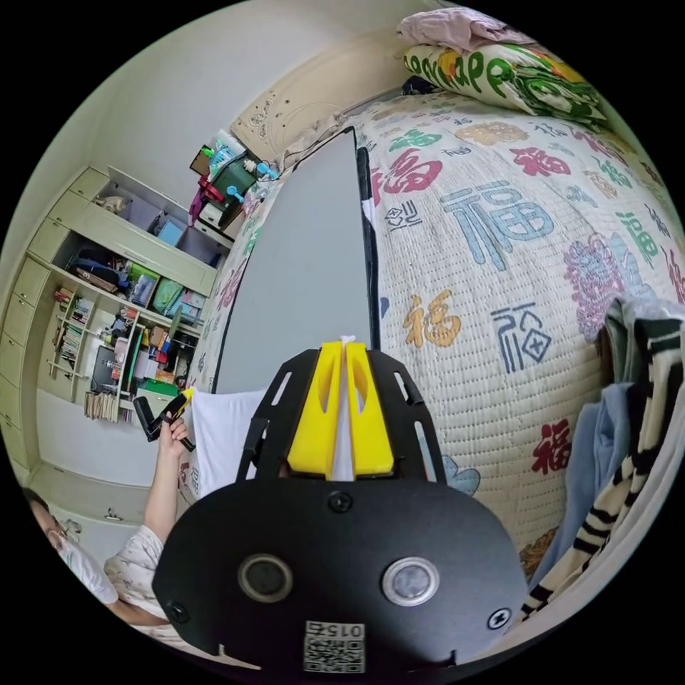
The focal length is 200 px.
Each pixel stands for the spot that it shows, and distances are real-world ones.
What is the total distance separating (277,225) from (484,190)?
89.0 cm

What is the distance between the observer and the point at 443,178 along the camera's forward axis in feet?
1.25

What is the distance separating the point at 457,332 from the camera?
29.0 centimetres

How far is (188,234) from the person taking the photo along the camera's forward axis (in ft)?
9.55

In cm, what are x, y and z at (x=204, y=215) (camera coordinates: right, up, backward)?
(-199.4, 192.2, -211.0)

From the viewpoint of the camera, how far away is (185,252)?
3007 millimetres

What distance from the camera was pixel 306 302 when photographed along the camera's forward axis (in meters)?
0.49

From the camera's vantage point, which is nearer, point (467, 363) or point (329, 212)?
point (467, 363)

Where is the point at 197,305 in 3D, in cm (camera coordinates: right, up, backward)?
(-272.5, 81.1, -314.8)

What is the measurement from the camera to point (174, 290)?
8.843 ft

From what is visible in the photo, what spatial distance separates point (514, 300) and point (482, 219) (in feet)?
0.64

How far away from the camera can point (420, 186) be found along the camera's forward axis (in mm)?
415

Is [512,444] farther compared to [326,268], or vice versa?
[326,268]

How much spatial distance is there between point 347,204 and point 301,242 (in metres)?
0.20

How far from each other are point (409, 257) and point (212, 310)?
1.28m

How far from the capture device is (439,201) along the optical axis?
0.37 meters

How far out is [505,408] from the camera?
0.726ft

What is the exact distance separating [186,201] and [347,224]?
3742mm

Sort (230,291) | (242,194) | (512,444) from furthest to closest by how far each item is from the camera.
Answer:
(242,194)
(230,291)
(512,444)

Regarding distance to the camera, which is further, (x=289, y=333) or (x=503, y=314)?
(x=289, y=333)

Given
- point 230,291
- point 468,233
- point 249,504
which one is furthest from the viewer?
point 230,291

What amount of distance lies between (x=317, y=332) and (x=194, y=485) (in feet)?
3.25

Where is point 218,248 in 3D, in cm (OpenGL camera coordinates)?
(-267.8, 215.8, -355.0)
